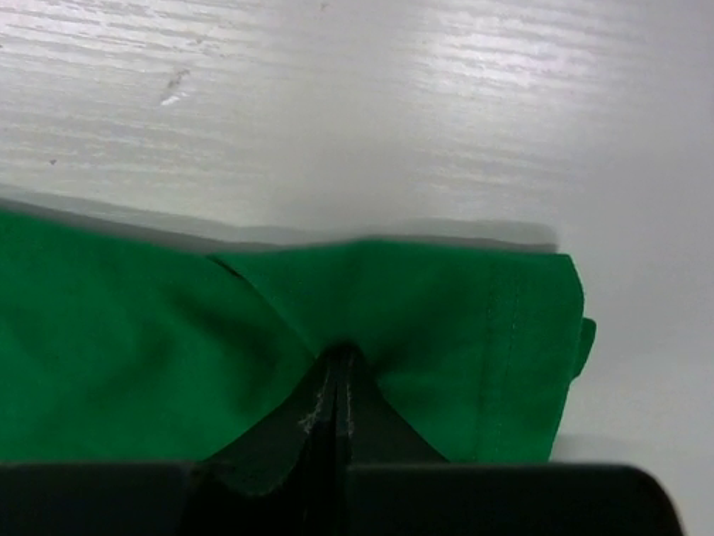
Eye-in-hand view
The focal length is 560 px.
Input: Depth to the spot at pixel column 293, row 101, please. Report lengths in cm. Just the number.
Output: 12.4
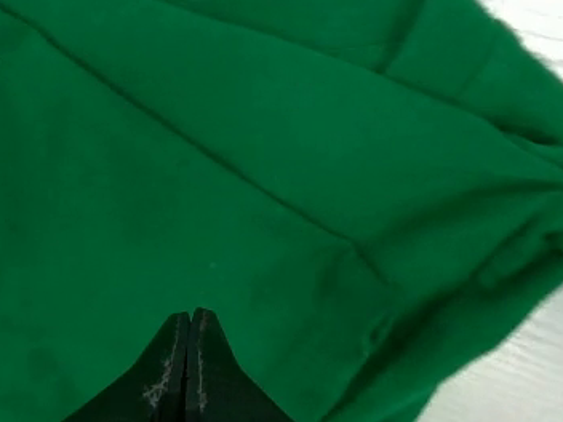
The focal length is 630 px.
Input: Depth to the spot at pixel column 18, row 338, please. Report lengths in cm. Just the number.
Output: 19.1
